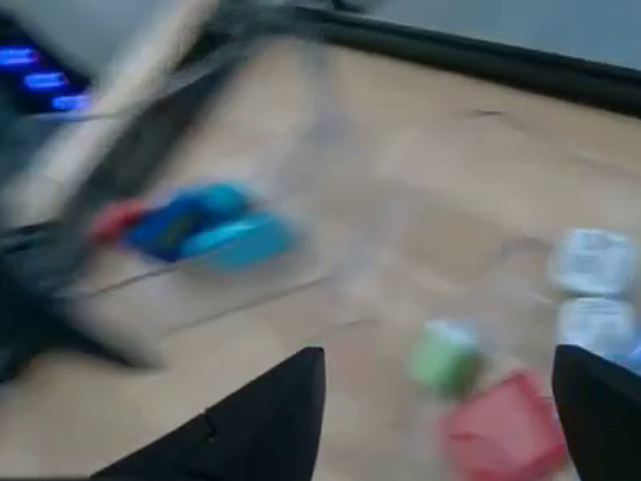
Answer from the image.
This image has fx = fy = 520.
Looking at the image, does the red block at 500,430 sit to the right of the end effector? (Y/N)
Y
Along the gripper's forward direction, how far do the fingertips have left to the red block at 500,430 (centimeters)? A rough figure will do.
12 cm
